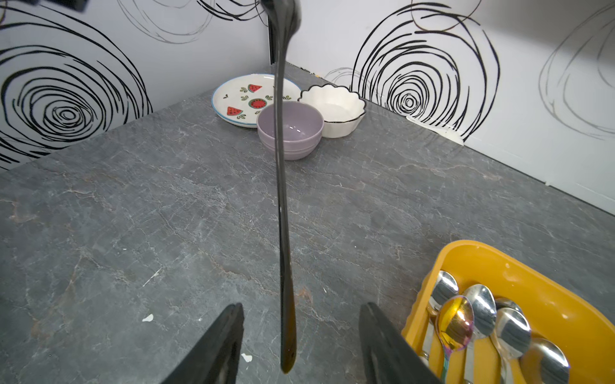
From the end effector's own viewpoint, up or down to point at the spoon located at (455, 316)? down
how far left-right is the spoon located at (455, 316) relative to the hand
I need it in centimeters. Just the number. Count right as positive. 16.3
The spoon located at (455, 316) — how far ahead of the fingertips along the approach axis (centimeters)? Just the number. 8.8
